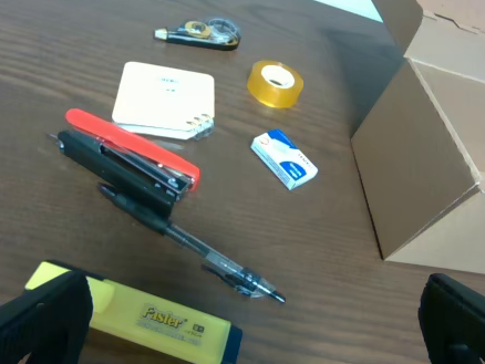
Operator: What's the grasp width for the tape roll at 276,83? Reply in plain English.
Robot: The width of the tape roll at 276,83 is 2.1in.
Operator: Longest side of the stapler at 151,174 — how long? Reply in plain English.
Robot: The length of the stapler at 151,174 is about 3.8in.
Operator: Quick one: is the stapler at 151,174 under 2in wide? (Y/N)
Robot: Y
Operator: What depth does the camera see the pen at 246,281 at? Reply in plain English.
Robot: Seen from the camera, the pen at 246,281 lies at a depth of 8.9in.
